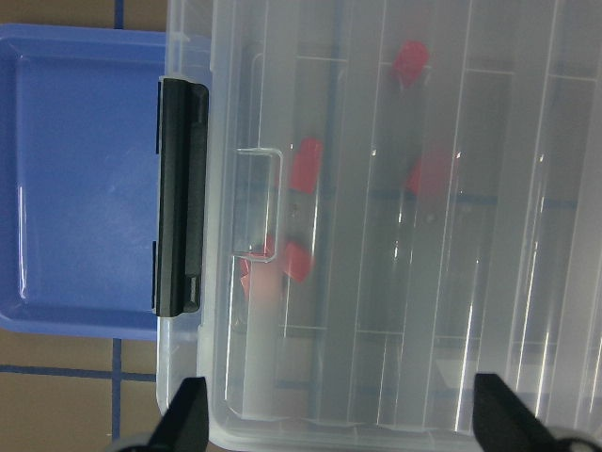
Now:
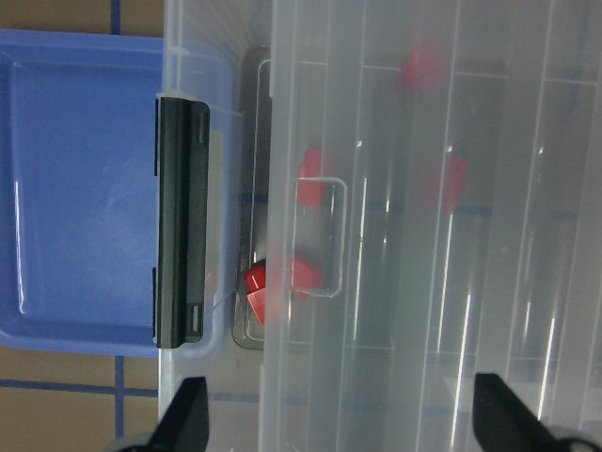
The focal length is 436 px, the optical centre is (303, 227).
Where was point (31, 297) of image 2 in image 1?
[31, 282]
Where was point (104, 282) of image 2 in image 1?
[104, 268]
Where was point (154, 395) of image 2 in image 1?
[152, 378]
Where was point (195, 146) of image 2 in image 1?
[194, 125]
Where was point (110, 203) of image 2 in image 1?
[110, 191]
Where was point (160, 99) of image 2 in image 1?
[162, 81]
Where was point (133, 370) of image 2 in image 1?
[131, 354]
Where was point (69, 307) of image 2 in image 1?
[68, 292]
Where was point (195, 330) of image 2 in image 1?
[192, 301]
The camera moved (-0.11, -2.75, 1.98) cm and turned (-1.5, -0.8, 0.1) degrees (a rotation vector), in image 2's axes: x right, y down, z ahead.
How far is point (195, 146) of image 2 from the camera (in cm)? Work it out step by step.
Match in image 1: (194, 125)
Lens distortion: small
Corrected for the turn = (194, 125) rotated by (1.5, 0.8, -0.1) degrees = (200, 113)
Shift in y = 113 − 146 = -33 px
Pixels from centre = 113 − 227 = -114 px
Depth = (focal length × move down − pixels from centre × move ahead) ÷ shift = (436 × (-2.75) − (-114) × 1.98) ÷ (-33) = (-1199 − (-225.72)) ÷ (-33) = -973.28 ÷ (-33) = 29.5 cm
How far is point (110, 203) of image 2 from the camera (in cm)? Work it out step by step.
Match in image 1: (110, 191)
Lens distortion: small
Corrected for the turn = (110, 191) rotated by (1.5, 0.8, -0.1) degrees = (117, 180)
Shift in y = 180 − 203 = -23 px
Pixels from centre = 180 − 227 = -47 px
Depth = (focal length × move down − pixels from centre × move ahead) ÷ shift = (436 × (-2.75) − (-47) × 1.98) ÷ (-23) = (-1199 − (-93.06)) ÷ (-23) = -1105.94 ÷ (-23) = 48.1 cm
